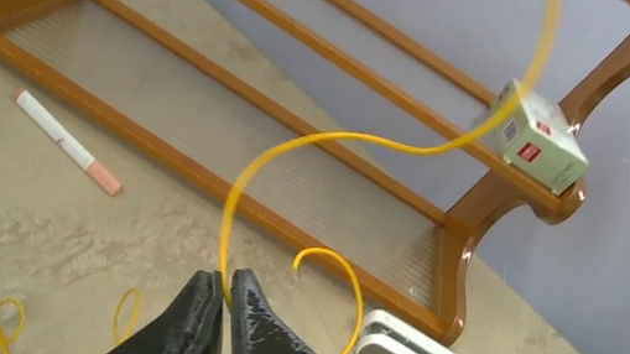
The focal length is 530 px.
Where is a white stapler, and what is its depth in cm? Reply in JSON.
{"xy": [397, 350], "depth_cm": 40.3}
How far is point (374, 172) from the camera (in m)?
0.59
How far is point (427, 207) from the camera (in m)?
0.59
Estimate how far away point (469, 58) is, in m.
0.61
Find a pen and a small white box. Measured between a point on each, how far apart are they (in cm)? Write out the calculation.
Pen: at (32, 107), depth ≈ 42.6 cm
Small white box: at (536, 142), depth ≈ 39.4 cm
Offset in the image plane ≈ 39.0 cm
Depth offset = 42.6 − 39.4 = 3.2 cm
Straight-line distance = √(offset in the image plane² + depth offset²) = √(39.0² + 3.2²) = 39.1 cm
